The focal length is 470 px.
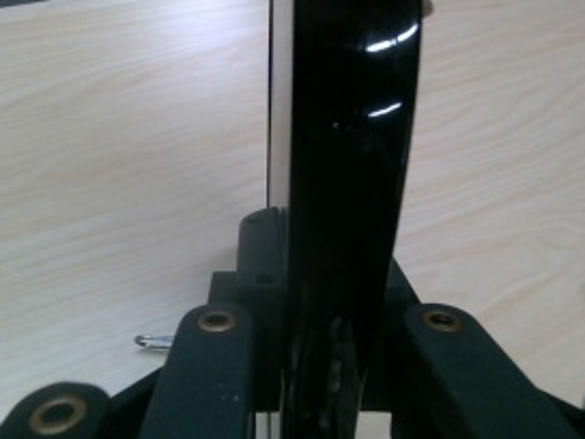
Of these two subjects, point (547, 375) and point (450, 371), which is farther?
point (547, 375)

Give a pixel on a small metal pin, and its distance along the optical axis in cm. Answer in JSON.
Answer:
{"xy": [158, 341], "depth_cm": 26.3}

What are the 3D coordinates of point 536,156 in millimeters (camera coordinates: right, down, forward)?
(199, -52, 395)

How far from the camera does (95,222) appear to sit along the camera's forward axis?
29.0cm

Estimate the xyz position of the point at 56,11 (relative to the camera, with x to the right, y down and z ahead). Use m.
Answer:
(-0.196, -0.172, 0.371)

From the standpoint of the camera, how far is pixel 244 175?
1.082 ft

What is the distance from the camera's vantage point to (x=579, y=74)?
18.17 inches

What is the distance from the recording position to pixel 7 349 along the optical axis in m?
0.244

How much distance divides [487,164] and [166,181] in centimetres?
24.9

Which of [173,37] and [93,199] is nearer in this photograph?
[93,199]

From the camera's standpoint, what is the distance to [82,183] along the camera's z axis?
0.301 metres

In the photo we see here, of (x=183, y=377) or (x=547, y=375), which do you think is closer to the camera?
(x=183, y=377)

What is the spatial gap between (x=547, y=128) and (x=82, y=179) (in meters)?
0.379

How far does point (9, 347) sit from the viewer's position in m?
0.245

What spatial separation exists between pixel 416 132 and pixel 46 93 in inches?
11.27

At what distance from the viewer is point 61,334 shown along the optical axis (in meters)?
0.253

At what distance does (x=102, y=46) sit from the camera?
36.3 cm

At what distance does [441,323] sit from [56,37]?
1.274 ft
